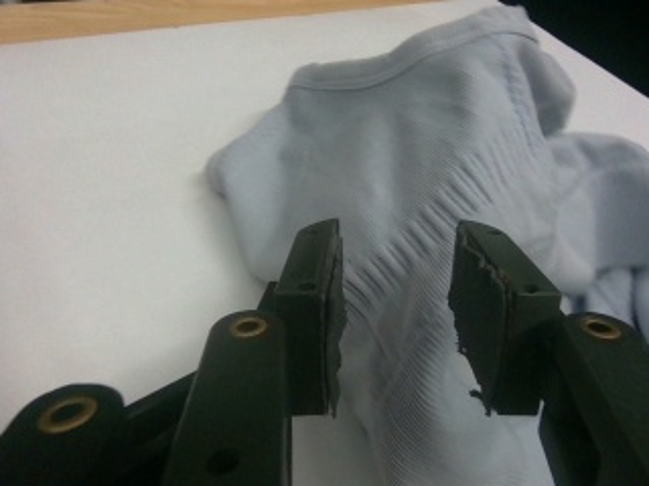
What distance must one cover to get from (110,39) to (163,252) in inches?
8.01

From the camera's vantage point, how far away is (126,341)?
19.1 centimetres

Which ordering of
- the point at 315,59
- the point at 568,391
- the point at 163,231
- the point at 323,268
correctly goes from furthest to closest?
the point at 315,59
the point at 163,231
the point at 323,268
the point at 568,391

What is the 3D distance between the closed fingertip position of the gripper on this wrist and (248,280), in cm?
12.1

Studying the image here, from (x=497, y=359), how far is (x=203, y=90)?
0.956ft

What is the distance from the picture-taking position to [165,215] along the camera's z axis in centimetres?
23.7

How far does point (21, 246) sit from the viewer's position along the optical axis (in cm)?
21.2

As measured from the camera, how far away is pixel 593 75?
44.3cm

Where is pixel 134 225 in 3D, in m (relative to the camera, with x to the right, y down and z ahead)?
(-0.095, -0.009, 0.229)

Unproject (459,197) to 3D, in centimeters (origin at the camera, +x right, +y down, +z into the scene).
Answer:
(4.4, -1.5, 14.2)

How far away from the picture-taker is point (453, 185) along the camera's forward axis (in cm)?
14.3

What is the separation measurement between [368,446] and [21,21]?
403 millimetres

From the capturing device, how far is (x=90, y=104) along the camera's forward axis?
28.3cm

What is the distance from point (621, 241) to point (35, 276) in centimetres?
28.0

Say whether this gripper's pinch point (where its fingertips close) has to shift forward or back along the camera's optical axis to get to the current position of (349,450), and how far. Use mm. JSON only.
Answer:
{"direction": "forward", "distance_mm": 64}

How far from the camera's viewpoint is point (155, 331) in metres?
0.196

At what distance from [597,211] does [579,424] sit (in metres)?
0.186

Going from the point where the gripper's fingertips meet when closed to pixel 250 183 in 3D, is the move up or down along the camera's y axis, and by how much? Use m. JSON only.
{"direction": "up", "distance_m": 0.037}

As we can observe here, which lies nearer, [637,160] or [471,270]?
[471,270]

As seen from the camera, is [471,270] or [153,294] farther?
[153,294]

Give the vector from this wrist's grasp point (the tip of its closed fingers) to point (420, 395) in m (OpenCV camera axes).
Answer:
(0.009, 0.035, 0.008)

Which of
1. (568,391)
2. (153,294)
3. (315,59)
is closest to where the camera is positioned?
(568,391)

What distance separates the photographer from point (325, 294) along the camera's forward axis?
0.264 ft

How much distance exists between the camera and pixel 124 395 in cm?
17.7

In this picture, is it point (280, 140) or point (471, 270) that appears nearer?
point (471, 270)

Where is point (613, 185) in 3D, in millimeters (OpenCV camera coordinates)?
(146, -29, 211)

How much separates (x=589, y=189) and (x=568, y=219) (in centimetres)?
2.1
